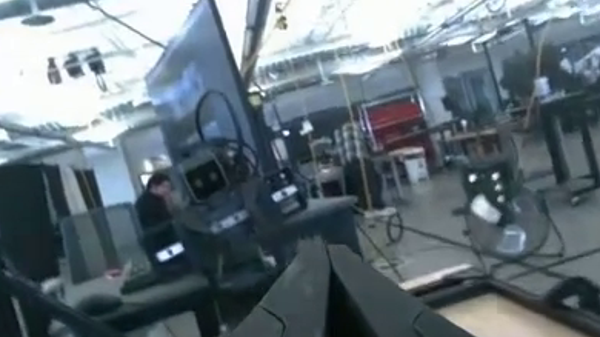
Is the point at (534, 322) further away from the camera than the point at (337, 277)?
Yes
Identify the one closer to the camera: the point at (263, 77) or the point at (102, 237). Use a full sentence.
Between the point at (263, 77) and the point at (102, 237), the one that comes first in depth is the point at (102, 237).
How far away from the viewer does the point at (93, 143) sit? Use meters. Round it. Use a full sentence.
Relative to the camera, the point at (93, 143) sits at a depth of 4.5m.
